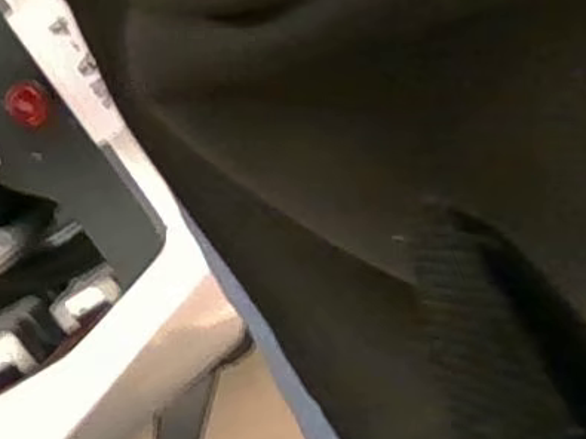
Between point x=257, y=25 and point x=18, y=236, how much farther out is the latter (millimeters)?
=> 536 millimeters.
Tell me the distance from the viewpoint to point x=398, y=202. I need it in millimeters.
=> 188 millimeters.
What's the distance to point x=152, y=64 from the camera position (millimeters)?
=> 183 millimeters.
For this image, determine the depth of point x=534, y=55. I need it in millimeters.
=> 184 millimeters.
